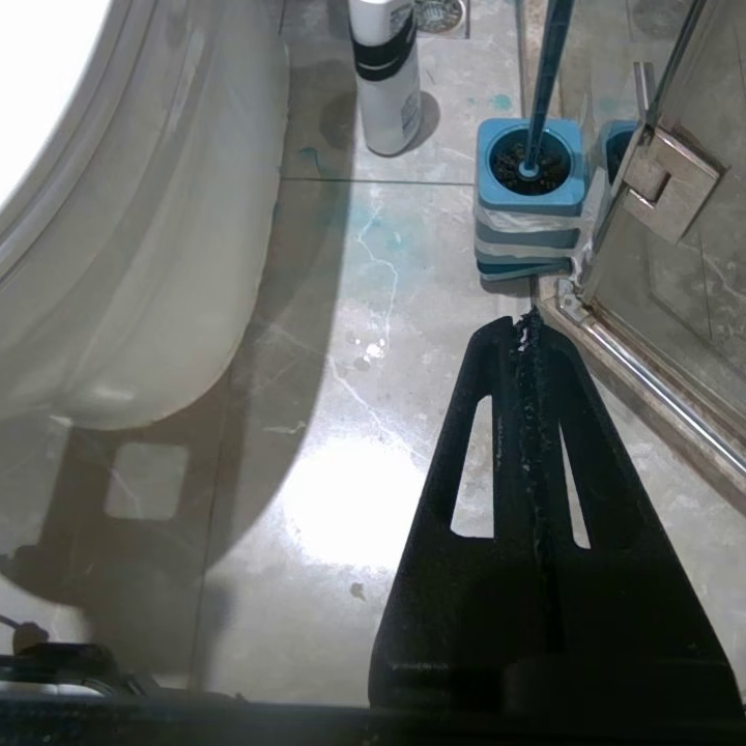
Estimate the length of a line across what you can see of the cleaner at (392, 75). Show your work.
Physical size ≈ 6.7 cm
Opposite edges: (358, 78), (419, 74)
Apparent size = √((419 − 358)² + (78 − 74)²) = 61 px
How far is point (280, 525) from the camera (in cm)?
67.1
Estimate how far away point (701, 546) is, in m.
0.657
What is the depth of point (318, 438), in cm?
70.4
